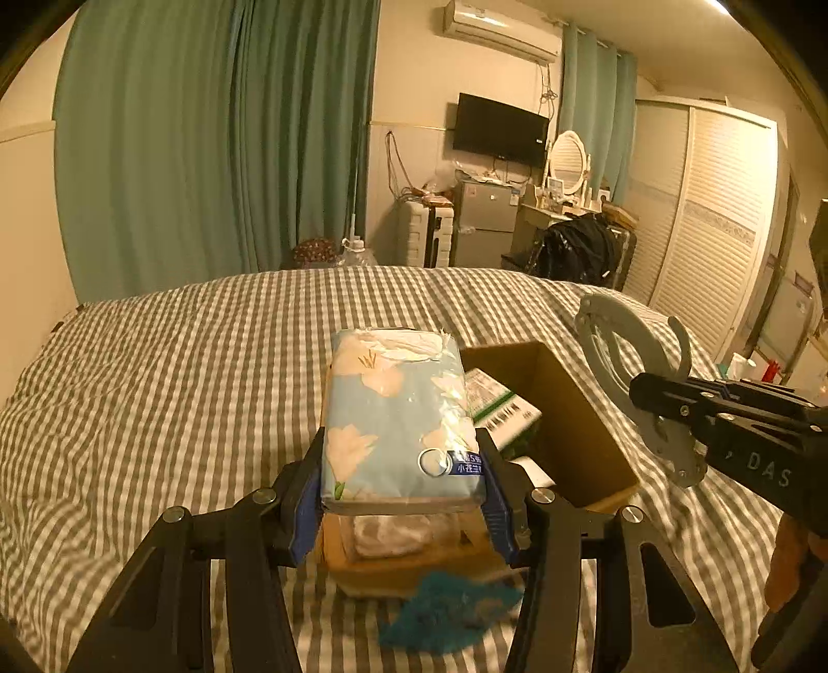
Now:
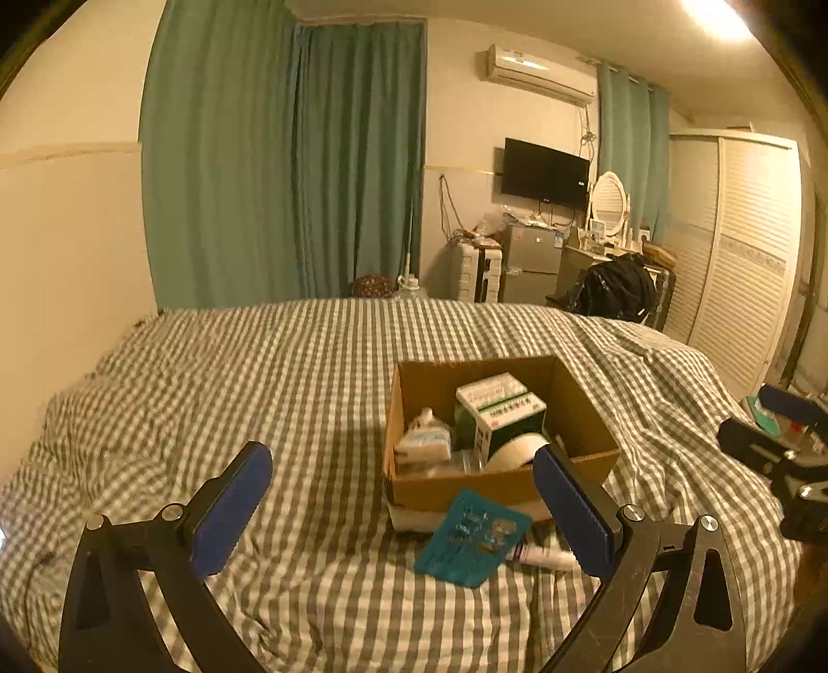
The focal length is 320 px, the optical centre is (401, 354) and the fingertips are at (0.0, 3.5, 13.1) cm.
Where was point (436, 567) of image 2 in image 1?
[406, 641]
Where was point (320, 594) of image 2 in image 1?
out of view
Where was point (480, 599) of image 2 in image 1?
[464, 665]
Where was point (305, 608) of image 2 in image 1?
out of view
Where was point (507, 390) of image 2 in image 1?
[485, 394]
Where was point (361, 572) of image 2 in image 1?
[315, 650]
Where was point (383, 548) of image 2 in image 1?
[336, 614]
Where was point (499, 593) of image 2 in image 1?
[486, 656]
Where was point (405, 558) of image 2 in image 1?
[366, 627]
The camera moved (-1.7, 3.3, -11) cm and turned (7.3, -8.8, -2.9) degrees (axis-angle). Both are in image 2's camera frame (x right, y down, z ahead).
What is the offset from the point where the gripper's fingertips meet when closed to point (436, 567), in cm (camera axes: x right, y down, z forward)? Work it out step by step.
Match in image 1: (406, 641)
Lens distortion: too large to triangulate
Depth by eye ≈ 23.8 cm
Right of the camera ≈ 3.2 cm
Down from the camera ≈ 19.0 cm
From the fingertips = (right, down, depth) − fingertips = (3.2, 19.0, 23.8) − (0.0, 3.5, 13.1) = (3.2, 15.5, 10.7) cm
Would the fingertips close on that exact spot? no
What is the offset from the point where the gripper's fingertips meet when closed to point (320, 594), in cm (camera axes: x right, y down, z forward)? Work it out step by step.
Match in image 1: out of view, so can't triangulate
Depth by eye ≈ 21.7 cm
Right of the camera ≈ -7.1 cm
Down from the camera ≈ 21.1 cm
From the fingertips = (right, down, depth) − fingertips = (-7.1, 21.1, 21.7) − (0.0, 3.5, 13.1) = (-7.1, 17.6, 8.6) cm
Would the fingertips close on that exact spot? no
